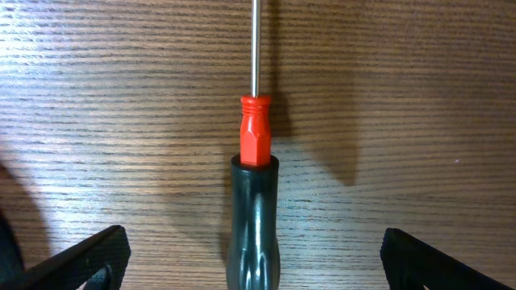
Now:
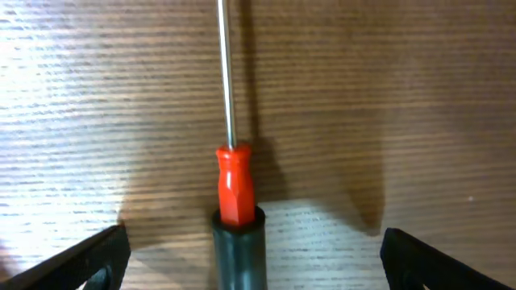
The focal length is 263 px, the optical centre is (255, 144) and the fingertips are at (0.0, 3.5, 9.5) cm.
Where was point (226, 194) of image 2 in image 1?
[247, 137]
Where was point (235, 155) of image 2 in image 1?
[258, 101]
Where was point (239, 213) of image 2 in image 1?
[258, 155]
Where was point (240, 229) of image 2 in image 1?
[257, 169]
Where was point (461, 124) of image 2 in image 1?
[454, 91]
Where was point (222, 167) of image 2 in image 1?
[245, 112]
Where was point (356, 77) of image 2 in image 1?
[366, 41]
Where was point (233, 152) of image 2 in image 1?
[256, 98]
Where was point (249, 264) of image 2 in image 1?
[262, 202]
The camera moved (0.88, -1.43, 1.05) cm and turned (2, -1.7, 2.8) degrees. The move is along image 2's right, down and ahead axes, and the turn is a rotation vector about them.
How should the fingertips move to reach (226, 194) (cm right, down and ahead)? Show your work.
Match in image 1: (247, 137)
Lens distortion: small
Corrected for the turn = (247, 137) rotated by (-2, 1.7, -2.8) degrees = (255, 146)
Shift in y = 146 - 194 = -48 px
Pixels from centre = 146 - 144 = 2 px
Depth = (focal length * move down - pixels from centre * move ahead) / shift = (263 * (-1.43) - 2 * 1.05) / (-48) = (-376.09 - 2.1) / (-48) = -378.19 / (-48) = 7.9 cm
Right of the camera = (x - centre x) * depth / focal length = (226 - 255) * 7.9 / 263 = -0.9 cm
Down from the camera = (y - centre y) * depth / focal length = (194 - 144) * 7.9 / 263 = 1.5 cm
Offset = (right, down, depth) - fingertips = (-0.9, 1.5, 7.9) - (0.0, 3.5, 9.5) = (-0.9, -2.0, -1.6) cm
Between the fingers? no
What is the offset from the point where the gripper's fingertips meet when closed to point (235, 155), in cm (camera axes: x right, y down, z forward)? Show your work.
Match in image 1: (258, 101)
Lens distortion: small
Corrected for the turn = (258, 101) rotated by (-2, 1.7, -2.8) degrees = (264, 110)
Shift in y = 110 - 155 = -45 px
Pixels from centre = 110 - 144 = -34 px
Depth = (focal length * move down - pixels from centre * move ahead) / shift = (263 * (-1.43) - (-34) * 1.05) / (-45) = (-376.09 - (-35.7)) / (-45) = -340.39 / (-45) = 7.6 cm
Right of the camera = (x - centre x) * depth / focal length = (235 - 255) * 7.6 / 263 = -0.6 cm
Down from the camera = (y - centre y) * depth / focal length = (155 - 144) * 7.6 / 263 = 0.3 cm
Offset = (right, down, depth) - fingertips = (-0.6, 0.3, 7.6) - (0.0, 3.5, 9.5) = (-0.6, -3.2, -1.9) cm
Between the fingers? no
